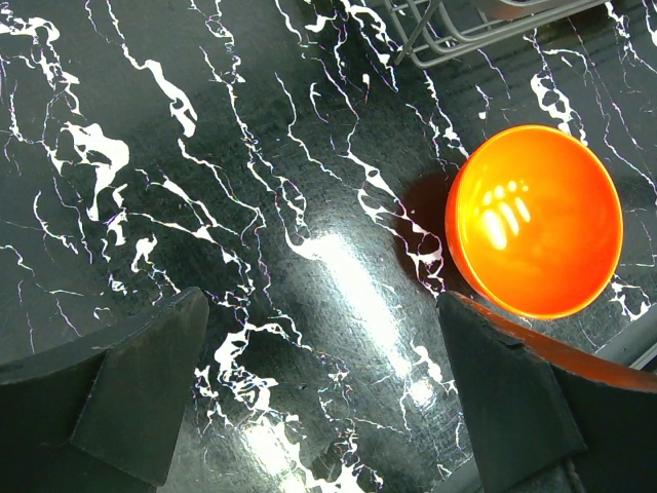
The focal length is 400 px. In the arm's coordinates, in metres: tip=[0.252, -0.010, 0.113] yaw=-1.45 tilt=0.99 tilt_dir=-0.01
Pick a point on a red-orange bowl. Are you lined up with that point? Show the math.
Red-orange bowl: at (535, 216)
Spot straight below the gripper: (292, 299)
Gap right in the image ≈ 0.155 m
Gap up in the image ≈ 0.056 m
Image right, in the arm's axes = (cos(yaw), sin(yaw)) = (cos(-1.45), sin(-1.45)) = (0.121, -0.993)
Image up, in the arm's axes = (-sin(yaw), cos(yaw)) = (0.993, 0.121)
Move = gap right × image right + gap up × image up = 0.155 × (0.121, -0.993) + 0.056 × (0.993, 0.121) = (0.074, -0.147) m
Target = tip + move = (0.252, -0.010) + (0.074, -0.147) = (0.326, -0.157) m
Length of the move = √(0.074² + (-0.147)²) = 0.165 m
Lined up (within 0.02 m)? 0.165 ≥ 0.02, so no
